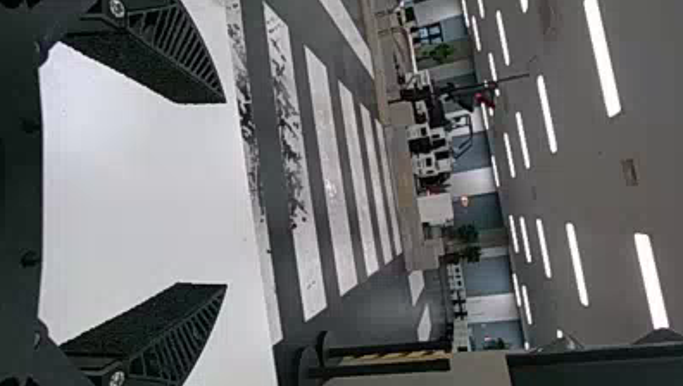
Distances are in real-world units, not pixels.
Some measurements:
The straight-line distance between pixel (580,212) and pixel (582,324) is 6.8 ft.
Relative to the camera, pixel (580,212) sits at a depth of 16.8 ft.
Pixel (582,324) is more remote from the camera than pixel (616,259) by 5.8 ft.
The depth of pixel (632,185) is 11.1 ft.
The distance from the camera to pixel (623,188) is 11.9 ft.
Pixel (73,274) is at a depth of 1.2 ft.
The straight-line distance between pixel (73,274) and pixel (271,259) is 6.2 ft.
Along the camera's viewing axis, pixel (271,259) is 7.2 ft out.
